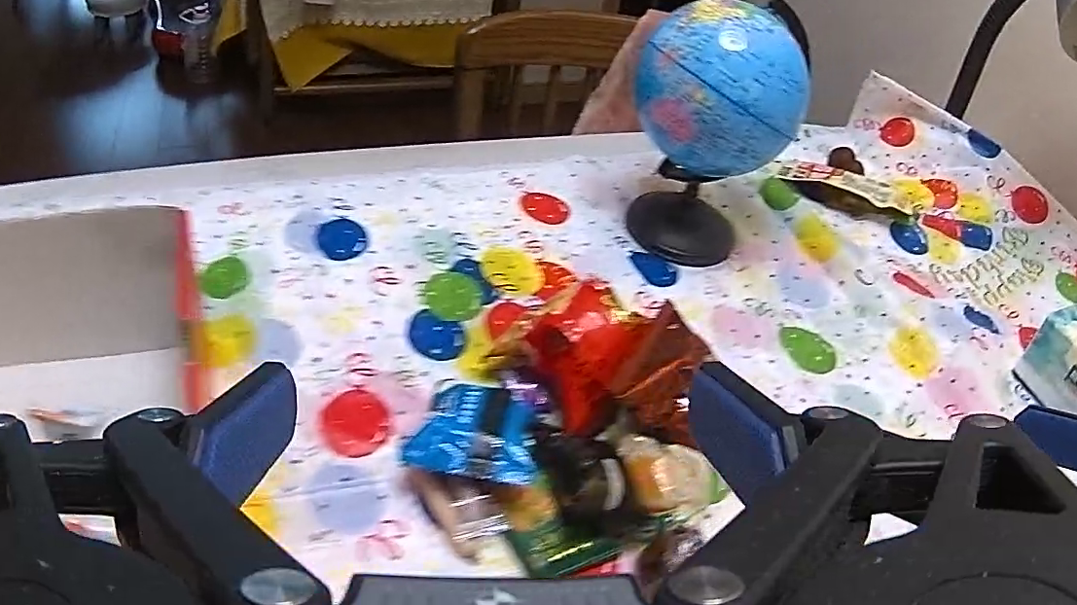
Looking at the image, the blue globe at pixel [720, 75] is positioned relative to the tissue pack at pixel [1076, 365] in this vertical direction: up.
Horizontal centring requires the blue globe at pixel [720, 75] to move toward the left.
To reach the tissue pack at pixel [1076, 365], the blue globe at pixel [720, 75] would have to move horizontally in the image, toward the right.
